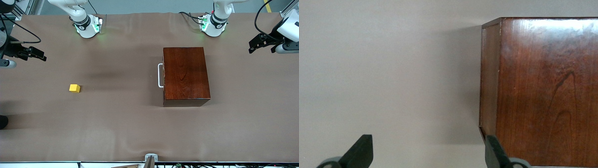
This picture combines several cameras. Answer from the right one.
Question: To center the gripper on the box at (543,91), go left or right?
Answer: right

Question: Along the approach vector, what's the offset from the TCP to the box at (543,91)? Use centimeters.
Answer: 25.9cm

